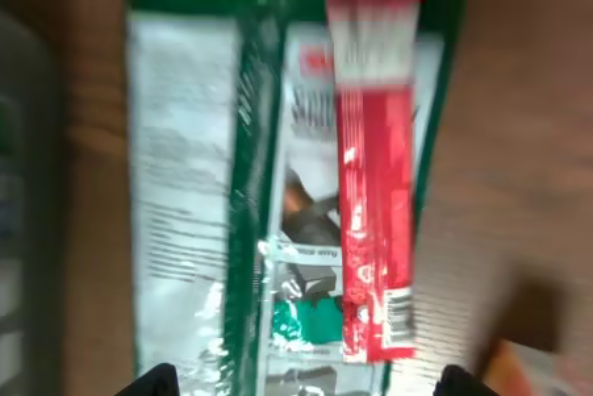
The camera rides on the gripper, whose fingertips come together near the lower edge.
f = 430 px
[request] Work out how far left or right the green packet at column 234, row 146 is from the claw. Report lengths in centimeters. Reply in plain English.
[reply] 2.8 cm to the left, approximately.
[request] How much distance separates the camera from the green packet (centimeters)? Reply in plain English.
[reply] It's roughly 17.8 cm from the lens.
